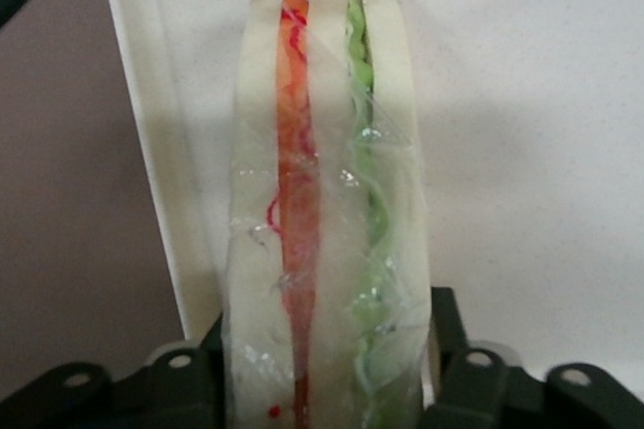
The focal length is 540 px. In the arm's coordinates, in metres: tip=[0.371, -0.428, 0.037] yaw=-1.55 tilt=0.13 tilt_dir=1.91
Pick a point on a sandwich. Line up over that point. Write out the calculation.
Sandwich: pixel (326, 312)
Going straight down, the gripper lands at: (347, 310)
Offset right in the image: about 0.003 m
Offset up in the image: about 0.022 m
Image right, in the arm's axes = (cos(yaw), sin(yaw)) = (cos(-1.55), sin(-1.55)) = (0.021, -1.000)
Image up, in the arm's axes = (-sin(yaw), cos(yaw)) = (1.000, 0.021)
Move = offset right * image right + offset up * image up = 0.003 * (0.021, -1.000) + 0.022 * (1.000, 0.021) = (0.022, -0.003) m
Goal = tip + move = (0.371, -0.428) + (0.022, -0.003) = (0.393, -0.431) m
Distance to move = sqrt(0.022^2 + (-0.003)^2) = 0.022 m
Already lined up (within 0.02 m)? 0.022 >= 0.02, so no
